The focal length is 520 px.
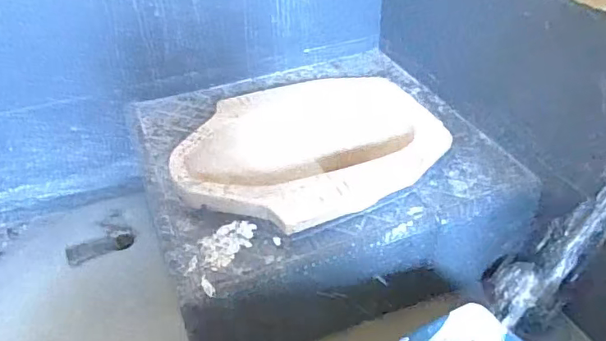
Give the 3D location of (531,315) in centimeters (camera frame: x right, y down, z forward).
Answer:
(38.0, 24.2, 87.5)

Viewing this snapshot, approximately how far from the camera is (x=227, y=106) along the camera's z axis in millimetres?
1063

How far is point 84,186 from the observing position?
4.013 ft

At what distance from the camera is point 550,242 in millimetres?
866

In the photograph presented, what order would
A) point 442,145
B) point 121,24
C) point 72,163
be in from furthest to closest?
point 72,163
point 121,24
point 442,145

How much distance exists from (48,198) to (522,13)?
1.094 metres

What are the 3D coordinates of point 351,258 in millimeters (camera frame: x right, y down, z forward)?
(76, 138, 814)

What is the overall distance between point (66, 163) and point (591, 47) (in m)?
1.066

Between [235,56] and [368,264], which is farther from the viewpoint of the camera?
[235,56]

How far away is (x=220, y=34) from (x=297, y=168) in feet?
1.150

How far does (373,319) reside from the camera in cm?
86.3

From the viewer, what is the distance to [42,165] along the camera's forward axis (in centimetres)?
118.1

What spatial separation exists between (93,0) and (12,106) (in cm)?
30.0

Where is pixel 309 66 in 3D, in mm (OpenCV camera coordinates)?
(14, -252, 1275)

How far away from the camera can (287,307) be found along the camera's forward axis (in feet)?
2.629

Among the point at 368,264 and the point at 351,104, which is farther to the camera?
the point at 351,104

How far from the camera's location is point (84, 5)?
1.040 m

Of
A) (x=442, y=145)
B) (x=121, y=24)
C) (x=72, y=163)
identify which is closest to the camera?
(x=442, y=145)

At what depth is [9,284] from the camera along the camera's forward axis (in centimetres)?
104.8

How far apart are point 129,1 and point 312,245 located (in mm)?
639

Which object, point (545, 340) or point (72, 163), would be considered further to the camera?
point (72, 163)

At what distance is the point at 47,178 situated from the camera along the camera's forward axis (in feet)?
3.916

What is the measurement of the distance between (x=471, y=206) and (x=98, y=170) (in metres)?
0.844
